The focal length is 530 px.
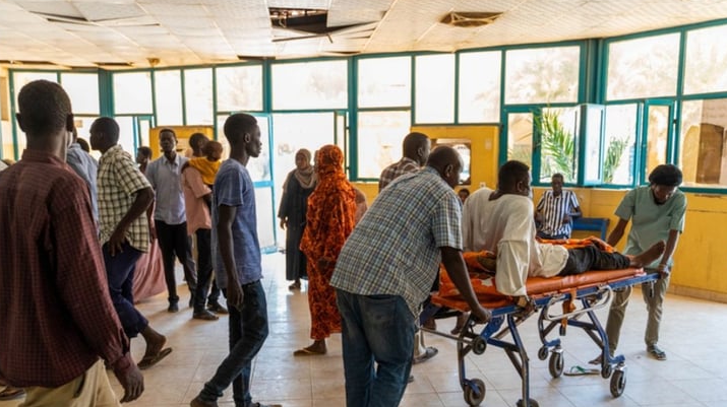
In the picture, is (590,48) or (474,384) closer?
(474,384)

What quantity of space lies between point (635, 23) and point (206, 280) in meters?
5.99

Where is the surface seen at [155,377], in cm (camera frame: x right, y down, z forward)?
(-152, 127, 385)

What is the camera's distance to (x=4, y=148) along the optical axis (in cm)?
1018

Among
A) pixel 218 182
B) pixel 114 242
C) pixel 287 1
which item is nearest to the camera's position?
pixel 218 182

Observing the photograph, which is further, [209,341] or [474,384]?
[209,341]

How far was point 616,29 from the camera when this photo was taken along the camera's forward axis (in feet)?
23.0

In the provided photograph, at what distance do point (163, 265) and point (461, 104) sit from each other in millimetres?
5209

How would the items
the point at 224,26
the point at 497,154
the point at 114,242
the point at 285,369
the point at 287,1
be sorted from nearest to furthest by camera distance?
the point at 114,242, the point at 285,369, the point at 287,1, the point at 224,26, the point at 497,154

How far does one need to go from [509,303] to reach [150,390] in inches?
97.7

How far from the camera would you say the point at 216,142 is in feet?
17.8

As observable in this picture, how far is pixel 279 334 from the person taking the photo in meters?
4.84

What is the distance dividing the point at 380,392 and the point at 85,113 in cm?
1009

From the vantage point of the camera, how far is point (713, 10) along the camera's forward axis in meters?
5.89

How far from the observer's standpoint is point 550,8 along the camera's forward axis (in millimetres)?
5975

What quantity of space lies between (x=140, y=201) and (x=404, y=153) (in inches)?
76.1

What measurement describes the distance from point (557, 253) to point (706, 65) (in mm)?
4648

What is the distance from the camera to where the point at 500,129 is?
823 cm

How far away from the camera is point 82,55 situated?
8.90 metres

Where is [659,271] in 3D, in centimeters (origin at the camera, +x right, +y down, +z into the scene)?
(217, 50, 389)

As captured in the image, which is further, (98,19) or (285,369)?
(98,19)

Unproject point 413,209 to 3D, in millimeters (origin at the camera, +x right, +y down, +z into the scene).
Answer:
(224, 27, 2378)

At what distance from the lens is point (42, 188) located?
5.14 feet
